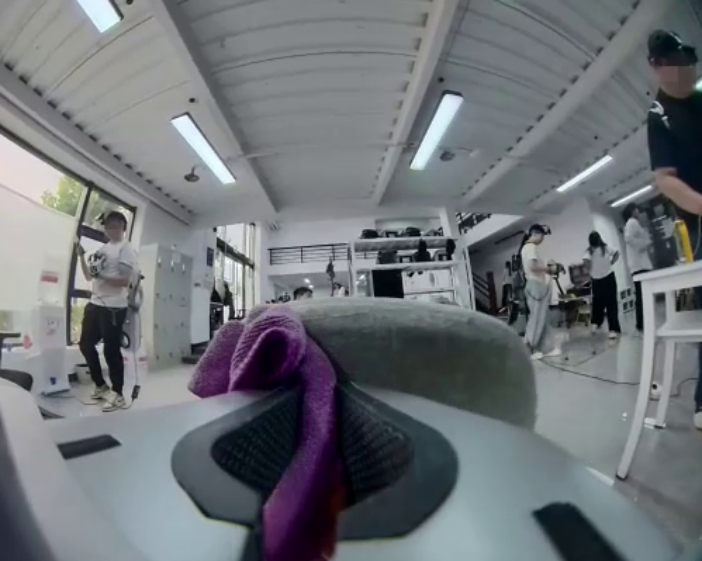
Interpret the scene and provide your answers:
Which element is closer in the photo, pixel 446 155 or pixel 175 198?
pixel 446 155

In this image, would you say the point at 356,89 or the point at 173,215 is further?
the point at 173,215

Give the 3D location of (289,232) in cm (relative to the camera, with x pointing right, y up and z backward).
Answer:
(-148.1, 116.4, -491.8)

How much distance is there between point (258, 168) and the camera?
2.714m

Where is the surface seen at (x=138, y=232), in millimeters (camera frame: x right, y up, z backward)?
(-3369, 777, -2389)

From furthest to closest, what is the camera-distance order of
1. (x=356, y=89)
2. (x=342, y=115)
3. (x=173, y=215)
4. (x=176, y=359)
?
(x=173, y=215), (x=176, y=359), (x=342, y=115), (x=356, y=89)

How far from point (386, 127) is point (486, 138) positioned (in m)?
1.502

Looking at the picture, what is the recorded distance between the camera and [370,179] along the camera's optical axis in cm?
346.9

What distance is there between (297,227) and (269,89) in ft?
11.457

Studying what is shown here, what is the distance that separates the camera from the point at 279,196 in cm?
364.4

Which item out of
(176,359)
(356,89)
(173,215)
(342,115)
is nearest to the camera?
(356,89)

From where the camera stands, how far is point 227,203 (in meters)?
3.592

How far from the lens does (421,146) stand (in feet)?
7.326

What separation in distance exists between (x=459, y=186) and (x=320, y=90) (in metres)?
3.171

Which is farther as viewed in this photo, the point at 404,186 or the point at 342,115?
the point at 404,186

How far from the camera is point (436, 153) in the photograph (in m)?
2.872

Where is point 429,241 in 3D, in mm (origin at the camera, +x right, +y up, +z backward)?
(1339, 659, -3527)

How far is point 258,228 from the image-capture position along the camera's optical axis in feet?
14.916

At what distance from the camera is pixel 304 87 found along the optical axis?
1651mm

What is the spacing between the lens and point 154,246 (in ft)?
7.803

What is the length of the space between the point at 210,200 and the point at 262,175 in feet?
4.496

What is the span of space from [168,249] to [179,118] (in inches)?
84.20

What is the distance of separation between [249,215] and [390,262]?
9.131 feet
